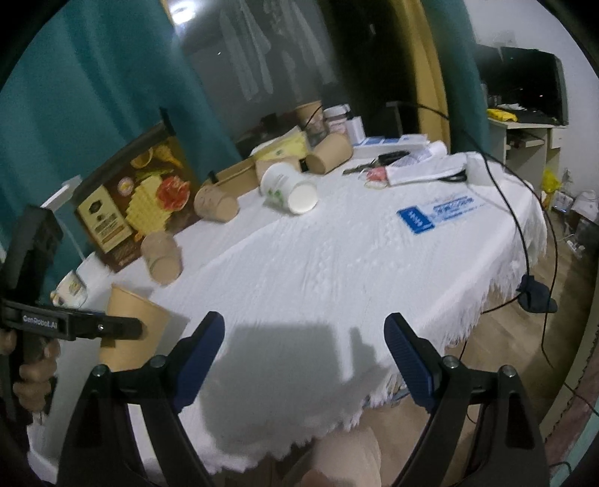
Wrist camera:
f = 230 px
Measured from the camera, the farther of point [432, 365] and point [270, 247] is point [270, 247].
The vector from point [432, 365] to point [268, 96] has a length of 119.5 centimetres.
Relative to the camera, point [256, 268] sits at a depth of 28.7 centimetres.
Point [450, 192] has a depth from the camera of 26.7 centimetres.
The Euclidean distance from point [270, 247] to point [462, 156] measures 33.9 centimetres.
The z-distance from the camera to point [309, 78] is 103.8 centimetres.
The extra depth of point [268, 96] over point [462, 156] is 64.7 centimetres.
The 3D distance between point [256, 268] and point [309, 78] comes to 125.5 centimetres.
